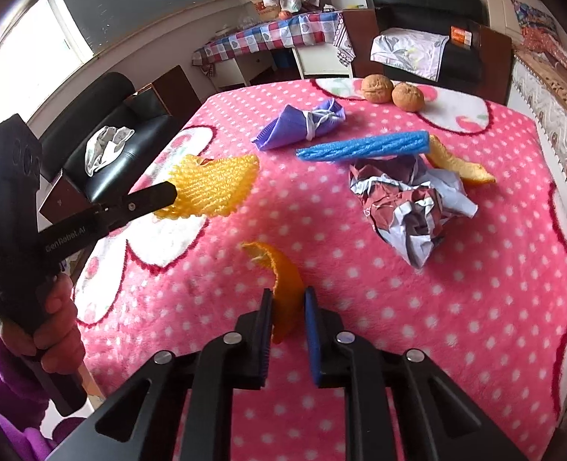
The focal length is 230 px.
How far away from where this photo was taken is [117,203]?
0.386ft

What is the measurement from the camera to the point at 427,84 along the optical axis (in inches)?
33.38

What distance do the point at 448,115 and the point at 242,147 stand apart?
0.241 meters

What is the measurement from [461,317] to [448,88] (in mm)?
1300

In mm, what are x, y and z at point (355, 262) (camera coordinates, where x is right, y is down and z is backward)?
(45, 20, -140)

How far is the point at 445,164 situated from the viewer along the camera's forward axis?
0.143 metres

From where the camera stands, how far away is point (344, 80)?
0.830 feet

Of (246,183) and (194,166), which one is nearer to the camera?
(246,183)

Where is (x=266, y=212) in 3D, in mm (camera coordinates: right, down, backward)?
(-14, -14, -183)

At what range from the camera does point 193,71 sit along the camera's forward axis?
1.512 m

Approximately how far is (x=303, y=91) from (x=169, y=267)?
0.270 m

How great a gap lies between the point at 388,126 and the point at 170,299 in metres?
0.258

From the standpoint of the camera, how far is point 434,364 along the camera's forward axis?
0.180 ft

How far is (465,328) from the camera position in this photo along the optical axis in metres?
0.093

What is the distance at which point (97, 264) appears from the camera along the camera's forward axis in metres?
0.220

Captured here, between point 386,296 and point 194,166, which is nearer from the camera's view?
point 386,296

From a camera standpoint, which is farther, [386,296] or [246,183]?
[246,183]
